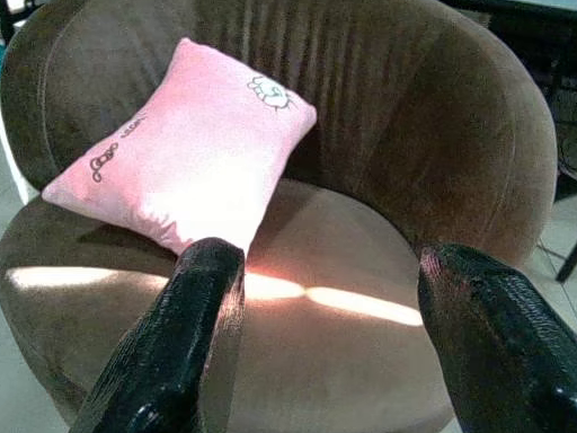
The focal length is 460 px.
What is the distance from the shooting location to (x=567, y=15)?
2.927 ft

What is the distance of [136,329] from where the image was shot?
68 mm

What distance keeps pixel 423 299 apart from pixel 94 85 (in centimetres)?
75.4

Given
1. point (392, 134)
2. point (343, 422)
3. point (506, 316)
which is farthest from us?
point (392, 134)

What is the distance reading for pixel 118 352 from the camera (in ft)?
0.216

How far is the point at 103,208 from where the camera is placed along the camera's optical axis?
23.56 inches

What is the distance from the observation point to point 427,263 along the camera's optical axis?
0.099m

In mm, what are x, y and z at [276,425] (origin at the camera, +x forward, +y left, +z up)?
(524, 13, -242)

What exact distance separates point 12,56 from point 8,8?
0.559m

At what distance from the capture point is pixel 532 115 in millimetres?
658

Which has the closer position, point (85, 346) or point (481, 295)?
point (481, 295)

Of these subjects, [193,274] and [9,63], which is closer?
[193,274]

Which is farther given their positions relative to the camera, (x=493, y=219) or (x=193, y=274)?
(x=493, y=219)

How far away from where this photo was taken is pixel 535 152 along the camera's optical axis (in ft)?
2.076

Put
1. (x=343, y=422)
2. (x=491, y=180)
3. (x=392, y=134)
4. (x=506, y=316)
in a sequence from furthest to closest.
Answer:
(x=392, y=134), (x=491, y=180), (x=343, y=422), (x=506, y=316)

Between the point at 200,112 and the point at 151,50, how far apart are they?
204 mm

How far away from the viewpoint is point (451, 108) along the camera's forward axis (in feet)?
2.363

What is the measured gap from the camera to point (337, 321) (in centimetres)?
60.6

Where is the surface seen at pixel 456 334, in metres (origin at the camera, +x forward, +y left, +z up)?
(0.082, -0.031, -0.022)

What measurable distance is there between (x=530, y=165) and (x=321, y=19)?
1.452ft

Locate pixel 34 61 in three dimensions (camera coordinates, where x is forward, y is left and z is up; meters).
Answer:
(0.696, 0.381, 0.232)

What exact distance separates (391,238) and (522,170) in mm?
247

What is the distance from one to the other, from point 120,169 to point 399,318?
0.427 m
